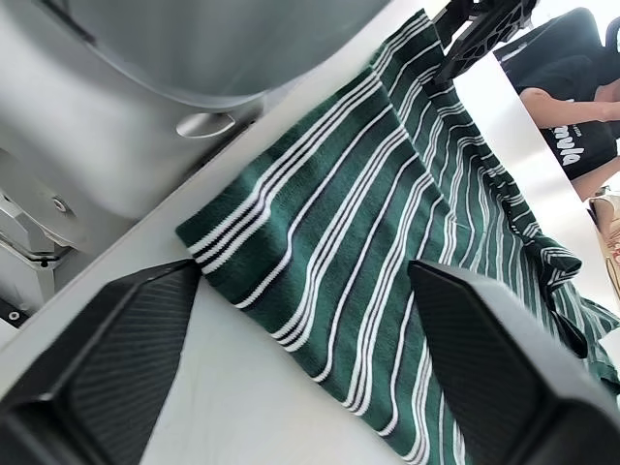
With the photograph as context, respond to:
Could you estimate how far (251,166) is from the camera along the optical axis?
0.109m

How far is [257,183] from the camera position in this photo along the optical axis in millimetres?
106

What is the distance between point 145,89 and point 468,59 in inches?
10.37

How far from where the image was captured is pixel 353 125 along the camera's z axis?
15.6cm

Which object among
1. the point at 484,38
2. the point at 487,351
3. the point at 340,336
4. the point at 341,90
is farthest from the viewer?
the point at 484,38

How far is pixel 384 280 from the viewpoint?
139 mm

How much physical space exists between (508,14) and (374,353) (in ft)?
0.902

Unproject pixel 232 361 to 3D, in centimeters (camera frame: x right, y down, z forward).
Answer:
(-2.5, 3.7, 9.6)

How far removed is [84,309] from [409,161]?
0.586 ft

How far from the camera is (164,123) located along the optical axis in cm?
10.0

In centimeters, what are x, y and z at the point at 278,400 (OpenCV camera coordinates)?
(-1.0, 5.2, 10.1)

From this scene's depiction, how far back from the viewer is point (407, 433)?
0.415ft

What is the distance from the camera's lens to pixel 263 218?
10.1 centimetres

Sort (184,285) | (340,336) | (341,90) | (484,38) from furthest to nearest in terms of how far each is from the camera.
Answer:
1. (484,38)
2. (341,90)
3. (340,336)
4. (184,285)

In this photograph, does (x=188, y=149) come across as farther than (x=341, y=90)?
No

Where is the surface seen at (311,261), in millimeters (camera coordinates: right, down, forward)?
(1, 5, 114)

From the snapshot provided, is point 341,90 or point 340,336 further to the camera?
point 341,90

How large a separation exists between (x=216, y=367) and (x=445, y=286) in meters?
0.073

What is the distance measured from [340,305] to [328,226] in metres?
0.034

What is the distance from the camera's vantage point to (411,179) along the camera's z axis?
18.3 cm

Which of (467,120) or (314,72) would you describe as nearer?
(314,72)

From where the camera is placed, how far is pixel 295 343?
0.342 ft

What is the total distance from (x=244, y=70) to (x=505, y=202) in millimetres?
304
